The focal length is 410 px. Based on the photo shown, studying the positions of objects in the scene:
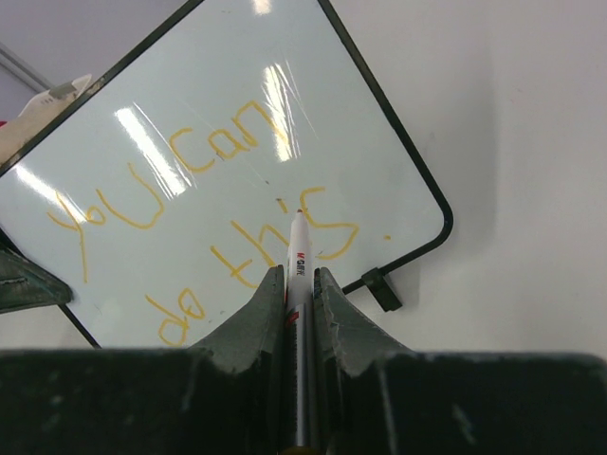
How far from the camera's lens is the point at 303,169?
0.262 meters

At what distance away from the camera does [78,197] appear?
29.4 centimetres

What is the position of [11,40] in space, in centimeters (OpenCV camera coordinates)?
(-56.2, -36.1, 78.5)

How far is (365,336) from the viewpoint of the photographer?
85 millimetres

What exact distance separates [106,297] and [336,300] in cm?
26.9

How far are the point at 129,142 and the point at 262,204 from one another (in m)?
0.098

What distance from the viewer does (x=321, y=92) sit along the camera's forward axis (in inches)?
9.66

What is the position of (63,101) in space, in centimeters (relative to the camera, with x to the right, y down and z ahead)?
(-40.2, -21.0, 68.3)

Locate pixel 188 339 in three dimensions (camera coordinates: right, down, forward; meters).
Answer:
(-0.090, 0.088, 0.321)

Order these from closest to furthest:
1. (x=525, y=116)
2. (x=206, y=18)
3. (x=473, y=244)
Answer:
(x=206, y=18) < (x=473, y=244) < (x=525, y=116)

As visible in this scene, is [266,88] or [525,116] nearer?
[266,88]

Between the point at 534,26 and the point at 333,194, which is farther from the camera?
the point at 534,26

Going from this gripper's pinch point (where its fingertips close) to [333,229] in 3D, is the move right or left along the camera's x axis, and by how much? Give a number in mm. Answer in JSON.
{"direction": "right", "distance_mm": 21}

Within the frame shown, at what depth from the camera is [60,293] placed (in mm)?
319

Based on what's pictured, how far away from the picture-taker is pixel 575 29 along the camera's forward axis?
33.8 centimetres

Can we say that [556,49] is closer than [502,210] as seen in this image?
No

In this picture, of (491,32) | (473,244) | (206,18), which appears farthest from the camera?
(491,32)

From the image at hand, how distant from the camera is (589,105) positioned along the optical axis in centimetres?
29.8

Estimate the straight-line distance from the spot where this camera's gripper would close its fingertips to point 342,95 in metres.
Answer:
0.137

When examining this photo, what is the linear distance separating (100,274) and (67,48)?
0.669 metres

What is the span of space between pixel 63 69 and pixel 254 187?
783 mm

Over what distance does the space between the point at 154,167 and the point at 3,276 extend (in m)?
0.155

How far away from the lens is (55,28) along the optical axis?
2.435 feet

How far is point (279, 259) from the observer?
286 mm

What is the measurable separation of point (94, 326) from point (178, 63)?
0.219m

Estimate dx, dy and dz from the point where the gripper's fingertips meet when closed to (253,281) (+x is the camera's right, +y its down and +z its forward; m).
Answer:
(-0.035, 0.021, 0.145)

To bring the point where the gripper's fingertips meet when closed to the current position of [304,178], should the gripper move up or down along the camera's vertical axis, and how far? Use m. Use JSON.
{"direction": "up", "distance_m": 0.049}
